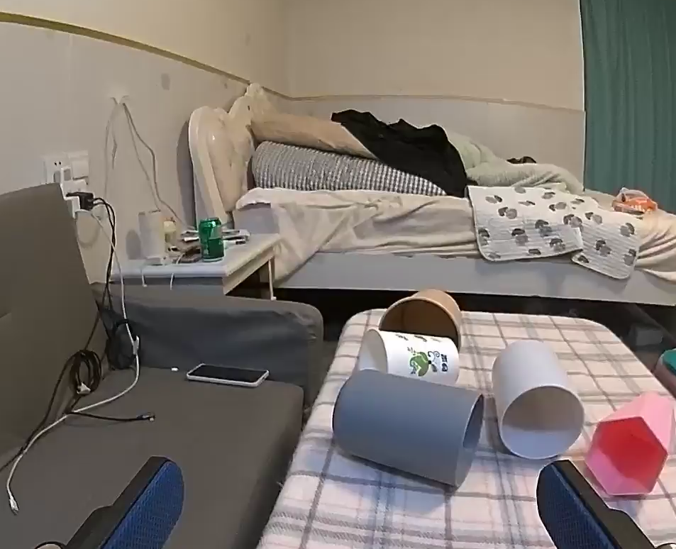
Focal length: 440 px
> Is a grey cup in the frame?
Yes
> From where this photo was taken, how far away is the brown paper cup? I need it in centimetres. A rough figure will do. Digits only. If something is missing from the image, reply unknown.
45
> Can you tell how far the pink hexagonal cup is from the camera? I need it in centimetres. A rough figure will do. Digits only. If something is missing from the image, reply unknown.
24
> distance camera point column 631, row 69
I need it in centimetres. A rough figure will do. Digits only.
249
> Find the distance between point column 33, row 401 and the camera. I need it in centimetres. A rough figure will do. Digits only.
65
